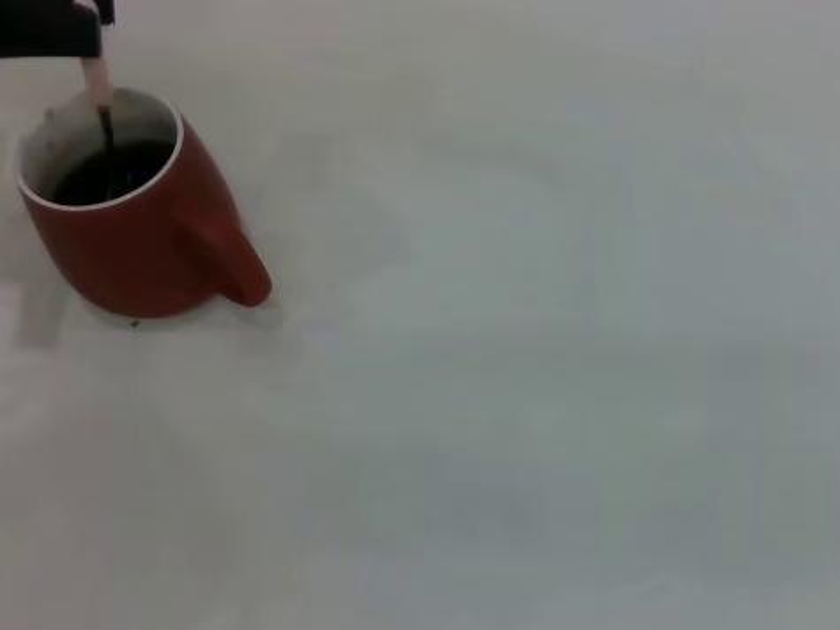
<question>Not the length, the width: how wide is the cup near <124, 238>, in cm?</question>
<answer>9.5 centimeters</answer>
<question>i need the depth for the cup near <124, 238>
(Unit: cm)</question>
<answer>52.7 centimeters</answer>
